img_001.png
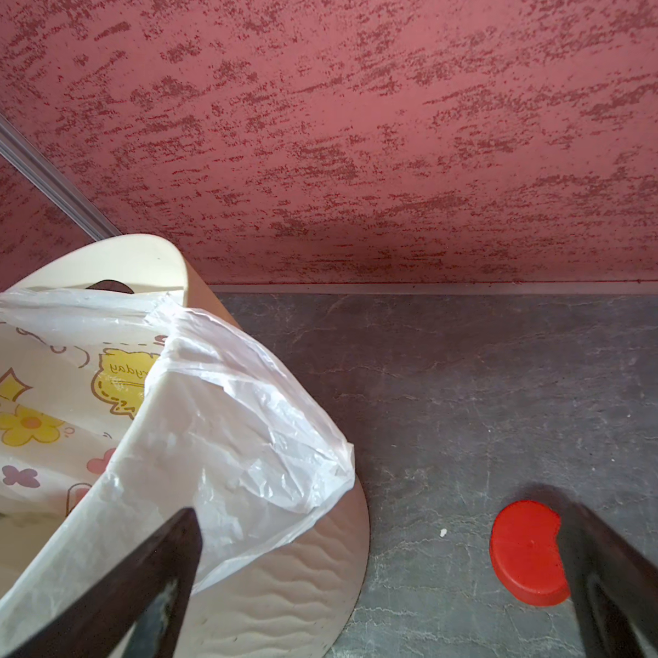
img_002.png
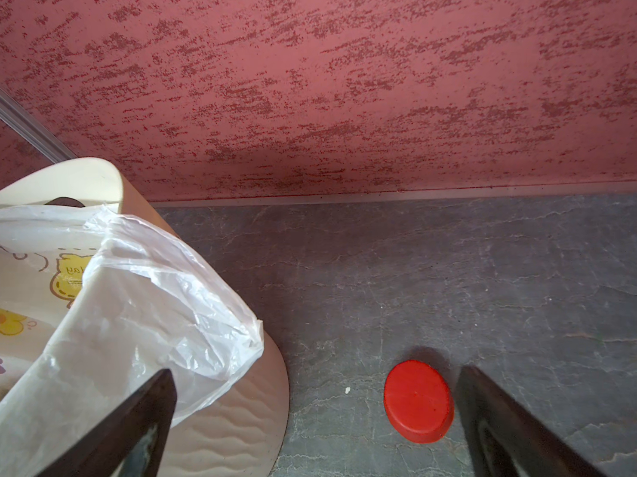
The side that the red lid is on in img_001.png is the right.
